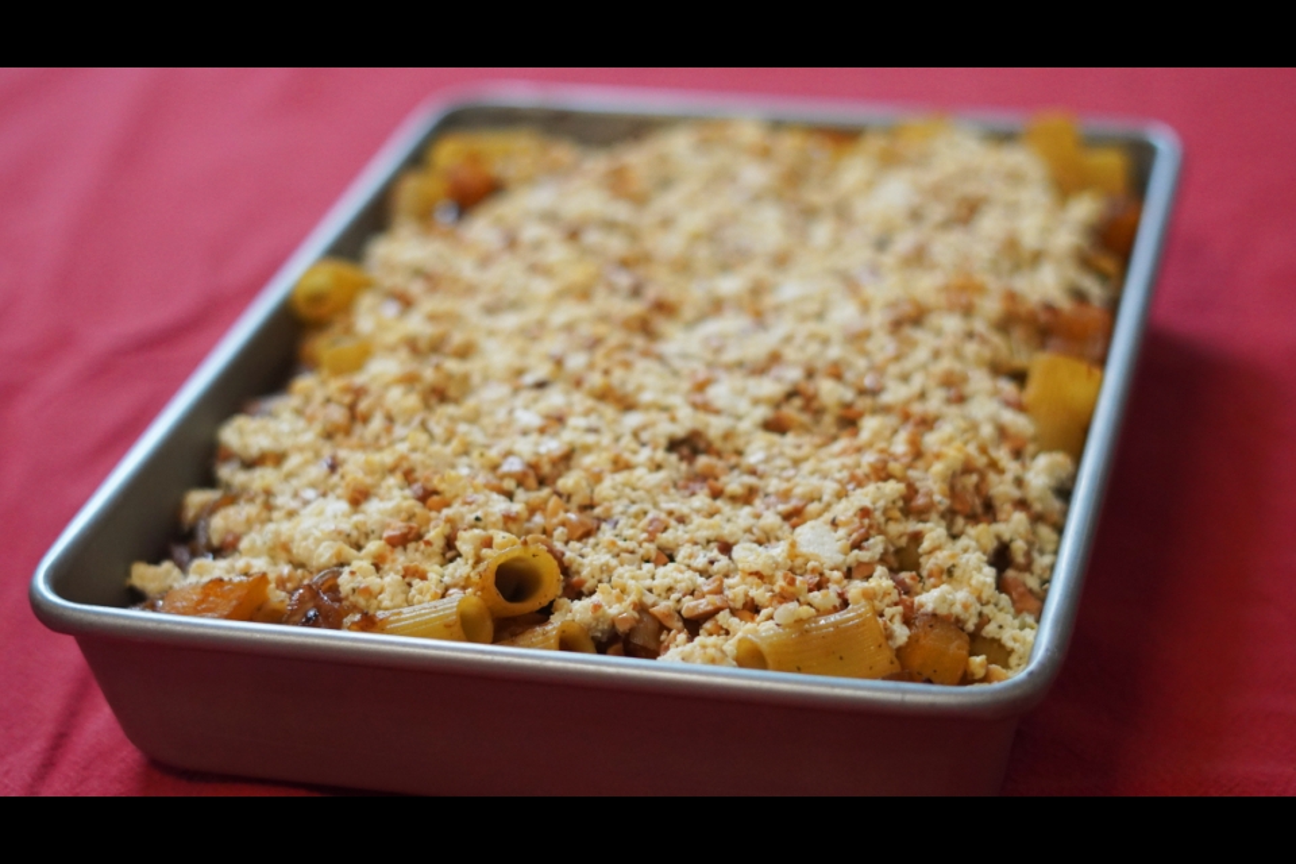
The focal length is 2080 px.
I'm trying to figure out if the spot at pixel <326, 389> or the pumpkin chunk at <219, 598> is closer to the camera. Which? -> pumpkin chunk at <219, 598>
The rigatoni tube at <824, 647> is how far from the camera, in metres? Just the number. -> 0.497
Which is the far one, the metal baking pan or the spot at pixel <790, 188>? -> spot at pixel <790, 188>
What's the depth to the spot at pixel <857, 474>, in metres? Just the number. -> 0.550
What is the depth value of the spot at pixel <1239, 265>, in metres? Just the number. -> 0.758
Work out how far the metal baking pan at <493, 686> is from the pumpkin chunk at <219, 598>. Measure in metres. Just the number. -> 0.078
